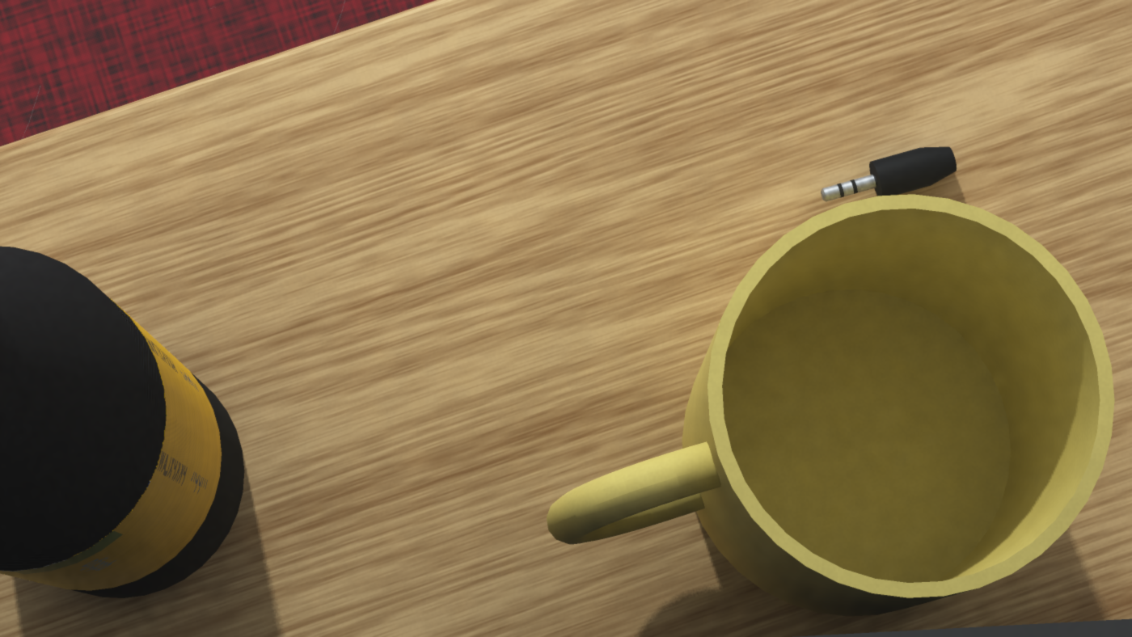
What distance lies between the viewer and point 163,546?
50.3cm

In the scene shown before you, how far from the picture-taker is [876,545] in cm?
56.0

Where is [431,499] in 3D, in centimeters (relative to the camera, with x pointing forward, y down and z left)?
(56.6, 4.4, 3.3)

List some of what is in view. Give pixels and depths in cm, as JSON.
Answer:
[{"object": "mug", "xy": [881, 413], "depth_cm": 56.6}]

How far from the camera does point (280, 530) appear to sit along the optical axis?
0.564 meters

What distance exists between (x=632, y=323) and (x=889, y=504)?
77mm

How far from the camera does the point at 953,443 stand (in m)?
0.564

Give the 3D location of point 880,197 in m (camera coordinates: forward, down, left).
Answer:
(0.478, -0.025, -0.065)

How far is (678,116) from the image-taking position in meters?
0.582

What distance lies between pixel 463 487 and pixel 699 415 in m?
0.087

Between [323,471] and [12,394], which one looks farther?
[323,471]

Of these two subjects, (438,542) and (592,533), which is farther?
(438,542)

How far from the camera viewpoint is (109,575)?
1.631 ft

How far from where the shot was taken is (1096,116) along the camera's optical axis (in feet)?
1.911

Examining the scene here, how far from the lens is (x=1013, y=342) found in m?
0.533

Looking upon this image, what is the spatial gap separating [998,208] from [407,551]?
0.171m

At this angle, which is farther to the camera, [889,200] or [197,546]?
[197,546]
